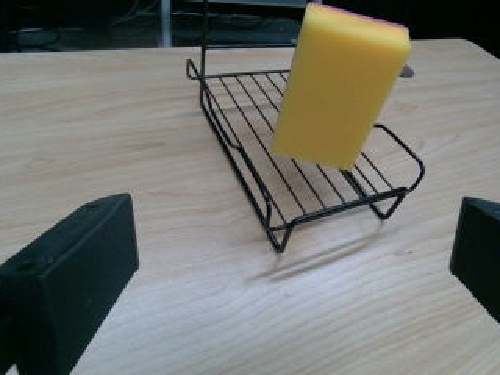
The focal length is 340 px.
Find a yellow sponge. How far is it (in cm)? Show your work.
Pixel: (339, 83)
Edges: (289, 76), (385, 101)
Size in the image = sqrt((385 - 289)^2 + (101 - 76)^2) = 99 px
True size ≈ 6.8 cm
Depth = focal length * true size / size in the image = 340 * 6.8 / 99 = 23.4 cm
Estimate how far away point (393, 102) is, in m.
0.44
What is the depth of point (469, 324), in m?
0.25
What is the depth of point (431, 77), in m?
0.51
